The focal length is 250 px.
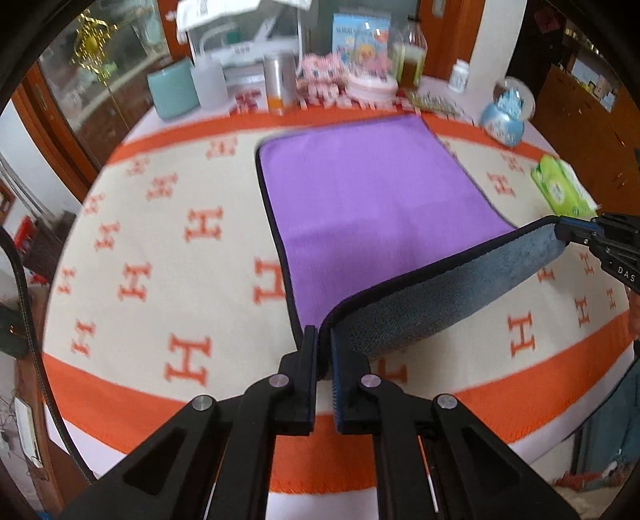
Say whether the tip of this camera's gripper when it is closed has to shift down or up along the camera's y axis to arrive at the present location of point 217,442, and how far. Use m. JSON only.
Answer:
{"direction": "down", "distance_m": 0.018}

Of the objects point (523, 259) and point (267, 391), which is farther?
point (523, 259)

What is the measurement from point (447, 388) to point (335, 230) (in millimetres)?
189

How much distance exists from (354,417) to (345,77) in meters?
0.539

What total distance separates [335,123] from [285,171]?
0.145 meters

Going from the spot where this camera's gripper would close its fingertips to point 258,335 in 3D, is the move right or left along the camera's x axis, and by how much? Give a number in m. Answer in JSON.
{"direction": "left", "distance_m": 0.053}

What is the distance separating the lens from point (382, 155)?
30.0 cm

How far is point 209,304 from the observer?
21.7cm

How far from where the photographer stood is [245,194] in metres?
0.276

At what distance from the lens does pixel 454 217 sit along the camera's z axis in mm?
259

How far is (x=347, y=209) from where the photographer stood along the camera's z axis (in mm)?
258

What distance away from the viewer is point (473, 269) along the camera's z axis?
0.473ft

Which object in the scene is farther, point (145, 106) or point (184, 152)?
point (145, 106)

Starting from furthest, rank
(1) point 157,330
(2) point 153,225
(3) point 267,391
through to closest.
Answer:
(2) point 153,225, (1) point 157,330, (3) point 267,391

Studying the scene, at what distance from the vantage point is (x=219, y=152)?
1.042ft

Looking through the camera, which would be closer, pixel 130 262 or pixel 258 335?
pixel 258 335

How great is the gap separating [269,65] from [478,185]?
14.68 inches

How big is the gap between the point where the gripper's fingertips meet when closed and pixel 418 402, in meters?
0.070

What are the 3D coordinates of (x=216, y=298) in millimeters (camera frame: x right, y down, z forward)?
(-98, 26, 220)

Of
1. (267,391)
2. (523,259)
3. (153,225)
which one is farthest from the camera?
(153,225)

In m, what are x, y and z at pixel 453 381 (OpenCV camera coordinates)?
(0.123, 0.101, 0.185)

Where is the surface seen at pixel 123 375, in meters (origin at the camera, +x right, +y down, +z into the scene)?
(-0.204, 0.109, 0.180)

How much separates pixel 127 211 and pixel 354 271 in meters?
0.330

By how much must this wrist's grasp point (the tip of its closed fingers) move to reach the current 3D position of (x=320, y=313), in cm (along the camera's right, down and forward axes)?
(0.2, 0.2, 8.0)

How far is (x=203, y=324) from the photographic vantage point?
0.209m

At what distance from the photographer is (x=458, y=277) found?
0.142m

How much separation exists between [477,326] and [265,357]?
0.673 feet
